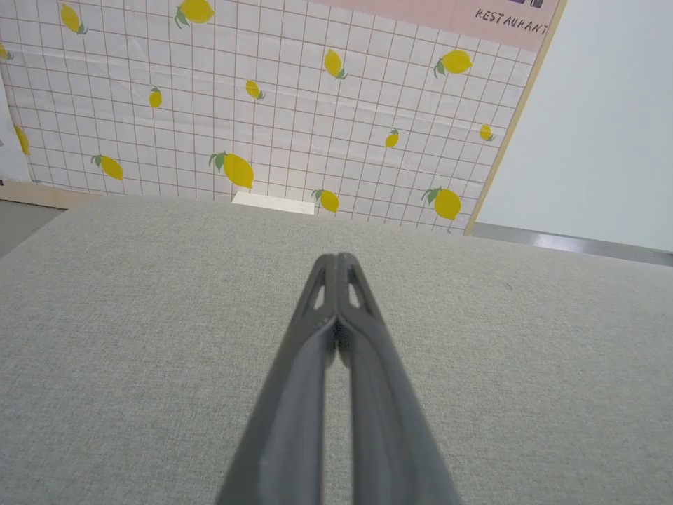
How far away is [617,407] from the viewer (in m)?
0.263

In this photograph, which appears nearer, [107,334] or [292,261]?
[107,334]

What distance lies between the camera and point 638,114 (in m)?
1.057

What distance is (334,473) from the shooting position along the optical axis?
0.190 meters

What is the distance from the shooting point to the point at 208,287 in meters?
0.296

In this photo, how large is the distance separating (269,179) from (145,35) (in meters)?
0.437

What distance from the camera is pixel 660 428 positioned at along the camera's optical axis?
0.254 m

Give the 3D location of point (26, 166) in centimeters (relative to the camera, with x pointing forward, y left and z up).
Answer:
(90.0, 87.5, 24.3)

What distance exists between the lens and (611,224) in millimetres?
1283

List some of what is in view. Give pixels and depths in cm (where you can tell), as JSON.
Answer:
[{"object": "plain white wall", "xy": [648, 127], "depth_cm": 108.1}, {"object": "lemon-print grid panel", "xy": [268, 106], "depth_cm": 83.3}, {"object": "white box", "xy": [274, 203]}]

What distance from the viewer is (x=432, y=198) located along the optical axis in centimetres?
99.0

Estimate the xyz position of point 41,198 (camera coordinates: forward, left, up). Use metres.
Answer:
(0.959, 0.878, 0.160)

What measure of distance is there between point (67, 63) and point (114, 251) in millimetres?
752

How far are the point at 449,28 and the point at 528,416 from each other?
0.816 metres

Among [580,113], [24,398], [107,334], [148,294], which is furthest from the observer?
[580,113]

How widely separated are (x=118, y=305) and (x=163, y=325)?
0.151ft

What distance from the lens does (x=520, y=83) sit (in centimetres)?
82.8

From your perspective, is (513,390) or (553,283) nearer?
(513,390)
